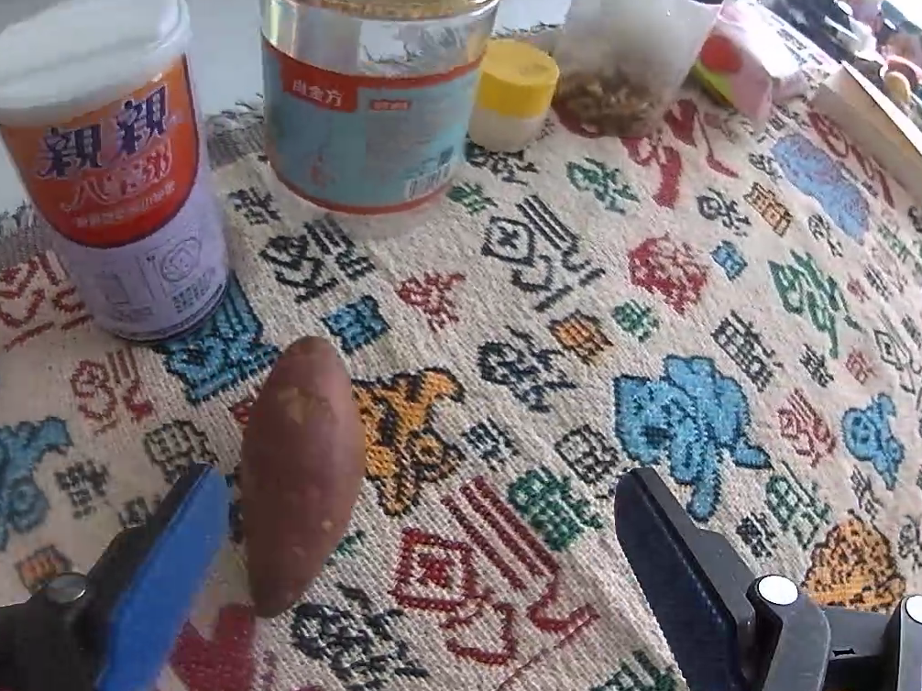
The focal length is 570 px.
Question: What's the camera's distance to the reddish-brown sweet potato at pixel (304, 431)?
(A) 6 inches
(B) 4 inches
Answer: (A)

